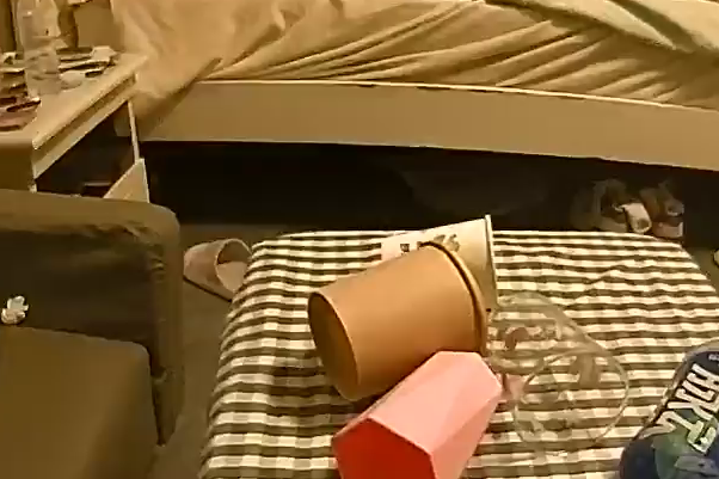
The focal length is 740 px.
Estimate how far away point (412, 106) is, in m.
1.48
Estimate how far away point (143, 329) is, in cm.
86.5
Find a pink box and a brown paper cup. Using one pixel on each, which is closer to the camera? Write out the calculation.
Pink box: pixel (404, 454), depth ~ 35.9 cm
Brown paper cup: pixel (411, 308), depth ~ 43.4 cm
Depths: 35.9 < 43.4
Closer to the camera: pink box
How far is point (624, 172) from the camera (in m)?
1.71
